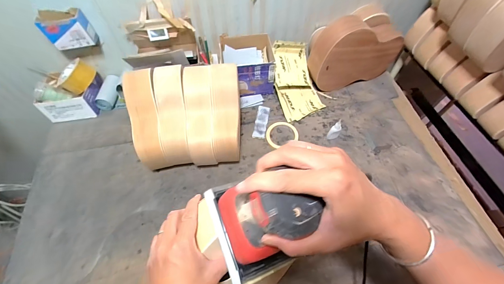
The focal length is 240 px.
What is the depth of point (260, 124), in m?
0.80
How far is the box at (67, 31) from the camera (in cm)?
68.9
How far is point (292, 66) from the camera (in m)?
0.80
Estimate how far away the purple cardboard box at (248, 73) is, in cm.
84.0
